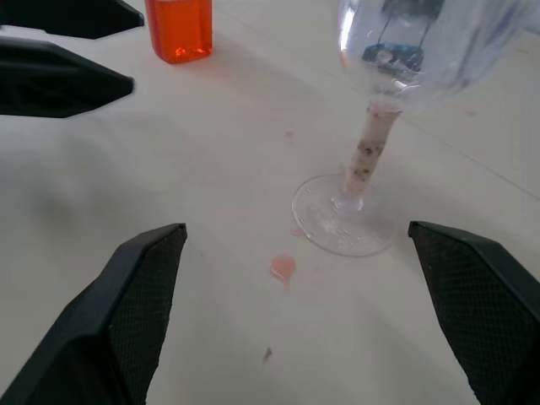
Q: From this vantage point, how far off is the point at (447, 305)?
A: ~8.1 cm.
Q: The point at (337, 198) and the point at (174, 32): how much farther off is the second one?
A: ~9.5 cm.
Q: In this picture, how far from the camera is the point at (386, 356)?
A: ~13.3 cm.
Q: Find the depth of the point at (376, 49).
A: ~12.3 cm.
